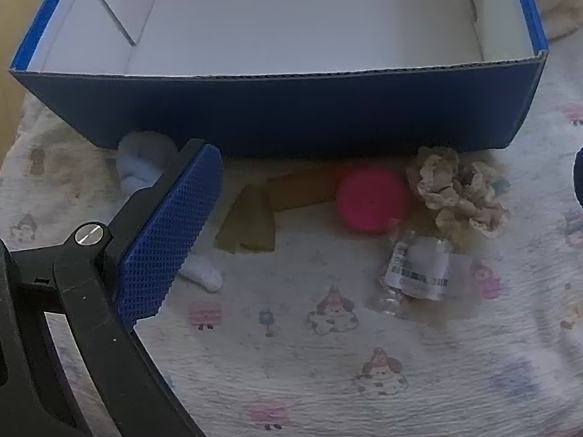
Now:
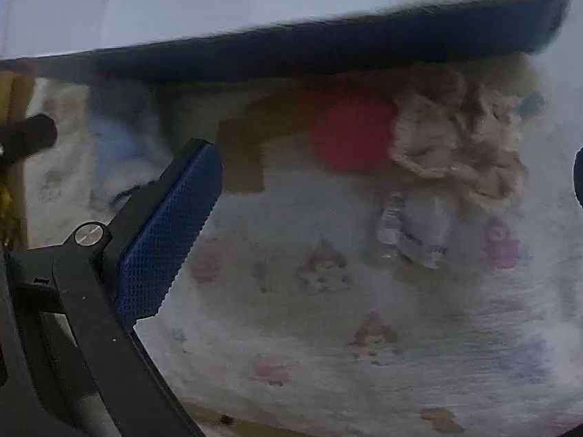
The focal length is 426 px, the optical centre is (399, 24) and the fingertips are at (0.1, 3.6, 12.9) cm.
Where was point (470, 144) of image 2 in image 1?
[467, 194]
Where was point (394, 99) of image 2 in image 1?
[401, 170]
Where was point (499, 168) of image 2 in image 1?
[489, 209]
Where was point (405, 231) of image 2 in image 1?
[408, 274]
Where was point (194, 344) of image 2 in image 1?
[185, 392]
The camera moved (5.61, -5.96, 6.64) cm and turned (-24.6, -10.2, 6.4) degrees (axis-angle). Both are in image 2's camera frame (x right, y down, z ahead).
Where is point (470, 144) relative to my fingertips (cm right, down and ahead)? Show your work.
In image 1: (467, 194)
Lens distortion: significant, but it mostly cancels in the depth
Without the rotation = (467, 194) rotated by (24.6, 10.2, -6.4) degrees = (550, -7)
Parallax in y = -7 − 144 = -151 px
Pixels from centre = -7 − 24 = -31 px
Depth = (focal length × move down − pixels from centre × move ahead) ÷ parallax = (426 × (-5.96) − (-31) × 6.64) ÷ (-151) = (-2538.96 − (-205.84)) ÷ (-151) = -2333.12 ÷ (-151) = 15.5 cm
Right of the camera ≈ 2.7 cm
Down from the camera ≈ 4.5 cm
From the fingertips = (right, down, depth) − fingertips = (2.7, 4.5, 15.5) − (0.1, 3.6, 12.9) = (2.6, 0.9, 2.6) cm
Would closing now pinch that exact spot? no
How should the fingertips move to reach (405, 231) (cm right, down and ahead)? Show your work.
In image 1: (408, 274)
Lens distortion: too large to triangulate
Depth by eye ≈ 19.2 cm
Right of the camera ≈ 0.3 cm
Down from the camera ≈ 10.2 cm
From the fingertips = (right, down, depth) − fingertips = (0.3, 10.2, 19.2) − (0.1, 3.6, 12.9) = (0.2, 6.6, 6.3) cm
Would closing now pinch that exact spot? no
